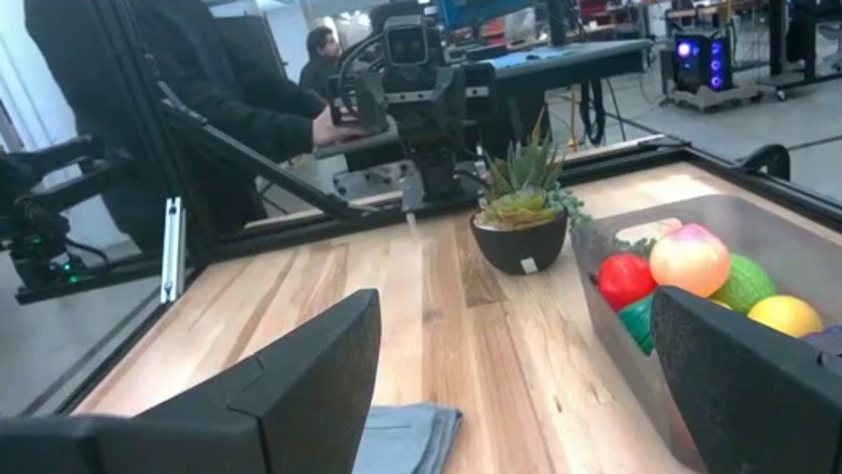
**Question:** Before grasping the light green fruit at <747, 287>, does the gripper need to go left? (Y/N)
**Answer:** N

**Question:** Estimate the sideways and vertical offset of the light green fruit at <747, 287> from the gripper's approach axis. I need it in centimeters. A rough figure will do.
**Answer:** 19 to the right, 12 down

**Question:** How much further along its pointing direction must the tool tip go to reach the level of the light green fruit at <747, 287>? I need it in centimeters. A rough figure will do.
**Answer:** 23

